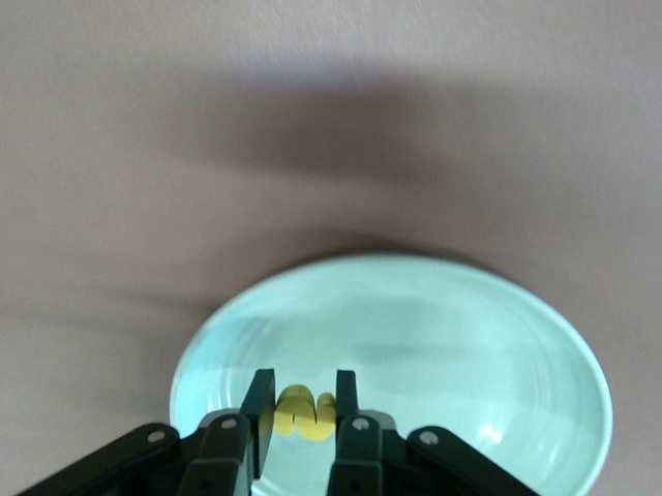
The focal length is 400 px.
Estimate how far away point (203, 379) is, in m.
0.182
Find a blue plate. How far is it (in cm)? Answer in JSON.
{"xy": [453, 348], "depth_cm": 18.3}
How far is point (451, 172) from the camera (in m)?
0.154
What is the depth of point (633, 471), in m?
0.212
